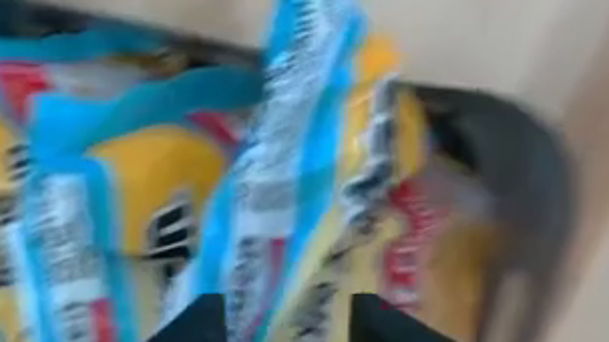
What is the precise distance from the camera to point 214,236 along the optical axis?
5.62 inches

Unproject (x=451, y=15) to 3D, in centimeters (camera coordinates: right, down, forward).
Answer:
(4.7, -5.1, 22.5)

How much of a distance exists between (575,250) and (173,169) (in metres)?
0.146

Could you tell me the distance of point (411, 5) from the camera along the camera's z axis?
22.7cm

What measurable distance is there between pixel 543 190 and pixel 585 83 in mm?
36

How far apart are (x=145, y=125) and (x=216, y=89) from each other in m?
0.022

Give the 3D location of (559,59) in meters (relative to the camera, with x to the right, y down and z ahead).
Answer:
(0.080, -0.035, 0.221)

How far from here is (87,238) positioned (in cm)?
14.0

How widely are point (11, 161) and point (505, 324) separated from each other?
171mm

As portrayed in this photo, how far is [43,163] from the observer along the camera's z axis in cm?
13.1

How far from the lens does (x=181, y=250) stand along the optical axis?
14.7 centimetres

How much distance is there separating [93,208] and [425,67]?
0.132m

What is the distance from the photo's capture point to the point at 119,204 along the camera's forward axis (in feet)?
0.455

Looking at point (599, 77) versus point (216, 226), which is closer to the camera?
point (216, 226)

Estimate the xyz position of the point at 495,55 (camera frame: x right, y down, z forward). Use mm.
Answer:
(61, -37, 224)

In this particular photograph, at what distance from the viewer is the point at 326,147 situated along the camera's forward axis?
14.4cm

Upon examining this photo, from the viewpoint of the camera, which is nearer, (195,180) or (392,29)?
(195,180)

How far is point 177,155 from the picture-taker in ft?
0.476

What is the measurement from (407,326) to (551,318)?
0.156 meters

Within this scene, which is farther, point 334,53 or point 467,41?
point 467,41

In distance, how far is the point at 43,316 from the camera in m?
0.150
